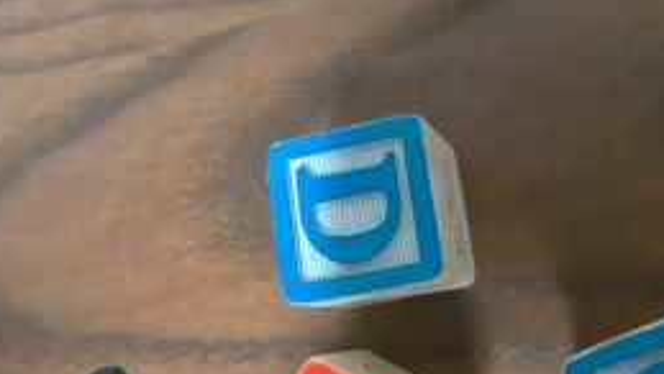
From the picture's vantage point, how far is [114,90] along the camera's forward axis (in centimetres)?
20.8

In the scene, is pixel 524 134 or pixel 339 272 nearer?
pixel 339 272

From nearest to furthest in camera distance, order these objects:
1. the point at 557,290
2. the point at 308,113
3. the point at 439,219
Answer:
1. the point at 439,219
2. the point at 557,290
3. the point at 308,113

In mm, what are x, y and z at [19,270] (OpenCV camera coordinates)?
(-73, 19, 209)

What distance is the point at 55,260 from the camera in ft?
0.68

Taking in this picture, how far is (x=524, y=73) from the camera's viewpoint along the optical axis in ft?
0.57

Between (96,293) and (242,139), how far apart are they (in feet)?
0.16

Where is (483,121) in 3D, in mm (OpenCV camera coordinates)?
(33, -14, 175)

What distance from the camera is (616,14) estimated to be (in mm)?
169

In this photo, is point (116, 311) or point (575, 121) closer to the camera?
point (575, 121)

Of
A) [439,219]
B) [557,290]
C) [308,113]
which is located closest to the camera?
[439,219]

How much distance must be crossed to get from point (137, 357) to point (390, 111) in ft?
0.26

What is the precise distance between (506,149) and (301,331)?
58 mm

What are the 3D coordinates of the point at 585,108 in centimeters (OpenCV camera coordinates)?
(5.3, -1.6, 16.8)

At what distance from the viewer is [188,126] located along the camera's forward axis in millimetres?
200

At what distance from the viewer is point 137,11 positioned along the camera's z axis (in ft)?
0.69

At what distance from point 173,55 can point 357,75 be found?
1.88 inches

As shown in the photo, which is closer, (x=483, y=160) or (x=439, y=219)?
(x=439, y=219)

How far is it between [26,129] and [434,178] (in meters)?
0.12

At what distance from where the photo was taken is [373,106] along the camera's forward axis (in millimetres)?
184

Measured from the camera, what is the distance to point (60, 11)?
8.57 inches

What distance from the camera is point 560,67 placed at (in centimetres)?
17.1

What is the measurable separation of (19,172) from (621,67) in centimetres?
14.5
